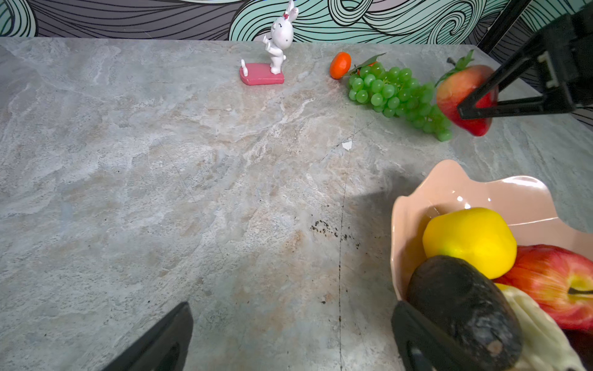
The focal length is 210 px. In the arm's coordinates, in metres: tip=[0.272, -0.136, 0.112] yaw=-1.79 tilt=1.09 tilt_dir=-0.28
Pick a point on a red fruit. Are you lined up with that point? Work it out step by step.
Red fruit: pixel (538, 272)
Where the gripper would land if lowered vertically: (275, 329)
Offset right in the image ≈ 0.207 m
Offset up in the image ≈ 0.032 m
Image right, in the arm's axes = (cos(yaw), sin(yaw)) = (cos(-1.79), sin(-1.79)) = (-0.217, -0.976)
Image up, in the arm's axes = (-sin(yaw), cos(yaw)) = (0.976, -0.217)
Move = offset right × image right + offset up × image up = 0.207 × (-0.217, -0.976) + 0.032 × (0.976, -0.217) = (-0.014, -0.209) m
New position = tip + move = (0.272, -0.136) + (-0.014, -0.209) = (0.258, -0.345) m
Distance to move = √((-0.014)² + (-0.209)²) = 0.209 m
Lined up (within 0.02 m)? 0.209 ≥ 0.02, so no
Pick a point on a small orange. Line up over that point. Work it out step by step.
Small orange: pixel (340, 63)
Where the gripper would land if lowered vertically: (275, 329)
Offset right in the image ≈ 0.105 m
Offset up in the image ≈ 0.386 m
Image right, in the arm's axes = (cos(yaw), sin(yaw)) = (cos(-1.79), sin(-1.79)) = (-0.217, -0.976)
Image up, in the arm's axes = (-sin(yaw), cos(yaw)) = (0.976, -0.217)
Move = offset right × image right + offset up × image up = 0.105 × (-0.217, -0.976) + 0.386 × (0.976, -0.217) = (0.354, -0.186) m
New position = tip + move = (0.272, -0.136) + (0.354, -0.186) = (0.626, -0.322) m
Distance to move = √(0.354² + (-0.186)²) = 0.400 m
Lined up to begin with (within 0.02 m)? 0.400 ≥ 0.02, so no
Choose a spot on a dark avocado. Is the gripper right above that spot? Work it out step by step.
Dark avocado: pixel (452, 292)
Where the gripper would land if lowered vertically: (275, 329)
Offset right in the image ≈ 0.102 m
Offset up in the image ≈ 0.011 m
Image right, in the arm's axes = (cos(yaw), sin(yaw)) = (cos(-1.79), sin(-1.79)) = (-0.217, -0.976)
Image up, in the arm's axes = (-sin(yaw), cos(yaw)) = (0.976, -0.217)
Move = offset right × image right + offset up × image up = 0.102 × (-0.217, -0.976) + 0.011 × (0.976, -0.217) = (-0.011, -0.102) m
New position = tip + move = (0.272, -0.136) + (-0.011, -0.102) = (0.261, -0.238) m
Distance to move = √((-0.011)² + (-0.102)²) = 0.103 m
Lined up (within 0.02 m)? 0.103 ≥ 0.02, so no
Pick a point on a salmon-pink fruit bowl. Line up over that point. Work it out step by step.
Salmon-pink fruit bowl: pixel (517, 196)
Where the gripper would land if lowered vertically: (275, 329)
Offset right in the image ≈ 0.257 m
Offset up in the image ≈ 0.111 m
Image right, in the arm's axes = (cos(yaw), sin(yaw)) = (cos(-1.79), sin(-1.79)) = (-0.217, -0.976)
Image up, in the arm's axes = (-sin(yaw), cos(yaw)) = (0.976, -0.217)
Move = offset right × image right + offset up × image up = 0.257 × (-0.217, -0.976) + 0.111 × (0.976, -0.217) = (0.053, -0.275) m
New position = tip + move = (0.272, -0.136) + (0.053, -0.275) = (0.325, -0.411) m
Distance to move = √(0.053² + (-0.275)²) = 0.280 m
Lined up to begin with (within 0.02 m)? 0.280 ≥ 0.02, so no
